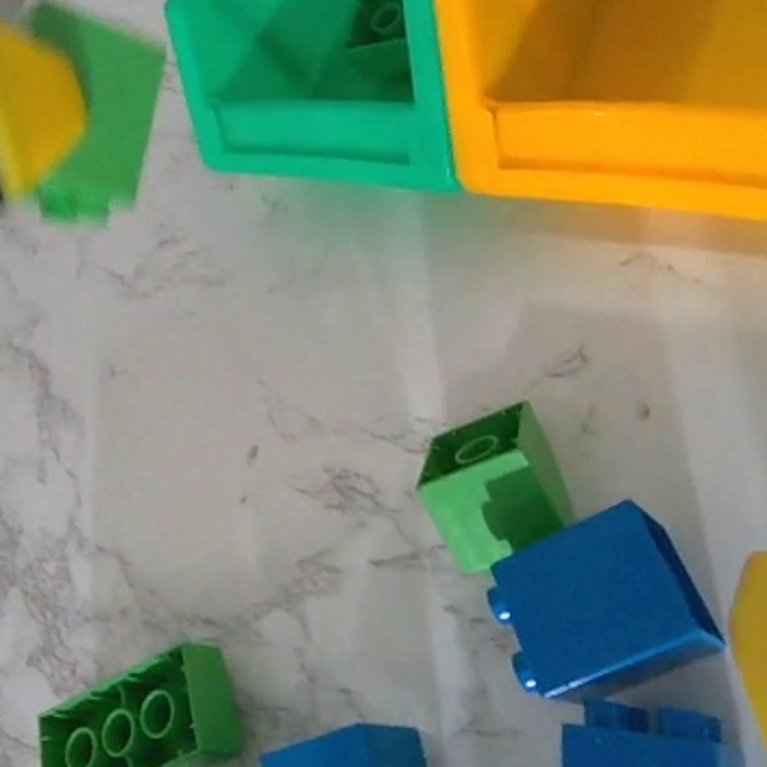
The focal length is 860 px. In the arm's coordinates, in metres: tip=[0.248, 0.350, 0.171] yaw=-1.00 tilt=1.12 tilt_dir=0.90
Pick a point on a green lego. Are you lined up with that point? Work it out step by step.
Green lego: at (493, 493)
Where the gripper would land if lowered vertically: (654, 713)
Offset right in the picture ≈ -0.029 m
Offset up in the picture ≈ 0.053 m
Picture right, in the arm's axes = (cos(yaw), sin(yaw)) = (cos(-1.00), sin(-1.00)) = (0.540, -0.841)
Picture up, in the arm's axes = (-sin(yaw), cos(yaw)) = (0.841, 0.540)
Move = offset right × picture right + offset up × picture up = -0.029 × (0.540, -0.841) + 0.053 × (0.841, 0.540) = (0.029, 0.053) m
Target = tip + move = (0.248, 0.350) + (0.029, 0.053) = (0.277, 0.403) m
Distance to move = √(0.029² + 0.053²) = 0.060 m
Lined up (within 0.02 m)? 0.060 ≥ 0.02, so no
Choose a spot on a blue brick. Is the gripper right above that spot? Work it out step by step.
Blue brick: at (600, 602)
Where the gripper would land if lowered vertically: (654, 713)
Offset right in the picture ≈ -0.006 m
Offset up in the picture ≈ 0.023 m
Picture right, in the arm's axes = (cos(yaw), sin(yaw)) = (cos(-1.00), sin(-1.00)) = (0.540, -0.841)
Picture up, in the arm's axes = (-sin(yaw), cos(yaw)) = (0.841, 0.540)
Move = offset right × picture right + offset up × picture up = -0.006 × (0.540, -0.841) + 0.023 × (0.841, 0.540) = (0.016, 0.017) m
Target = tip + move = (0.248, 0.350) + (0.016, 0.017) = (0.264, 0.367) m
Distance to move = √(0.016² + 0.017²) = 0.023 m
Lined up (within 0.02 m)? 0.023 ≥ 0.02, so no
